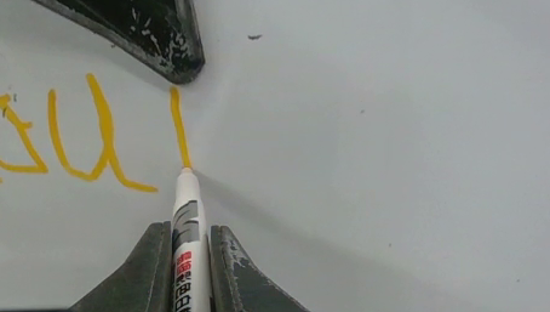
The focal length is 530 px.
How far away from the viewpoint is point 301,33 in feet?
0.551

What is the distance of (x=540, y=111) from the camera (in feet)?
0.606

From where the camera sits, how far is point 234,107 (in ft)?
0.596

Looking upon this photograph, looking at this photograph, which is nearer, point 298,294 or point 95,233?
point 95,233

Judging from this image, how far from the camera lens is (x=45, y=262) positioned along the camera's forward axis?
216mm

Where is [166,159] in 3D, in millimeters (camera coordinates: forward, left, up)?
(192, 40, -1)

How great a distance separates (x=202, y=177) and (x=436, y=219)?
0.294 ft

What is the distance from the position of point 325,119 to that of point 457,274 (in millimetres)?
91

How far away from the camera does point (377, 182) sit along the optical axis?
19.9 centimetres

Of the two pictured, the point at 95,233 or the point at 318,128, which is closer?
the point at 318,128

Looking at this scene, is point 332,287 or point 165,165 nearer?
point 165,165

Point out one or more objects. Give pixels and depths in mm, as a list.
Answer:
- white marker (187, 268): 120 mm

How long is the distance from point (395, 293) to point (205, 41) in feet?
0.436

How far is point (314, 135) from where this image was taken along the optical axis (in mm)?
188

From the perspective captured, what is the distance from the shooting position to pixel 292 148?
19.1 cm

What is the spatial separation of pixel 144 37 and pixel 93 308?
98 mm

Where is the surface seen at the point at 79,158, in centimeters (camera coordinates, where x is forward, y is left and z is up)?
(19.1, 7.4, -0.1)

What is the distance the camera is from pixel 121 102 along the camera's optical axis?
0.590 feet
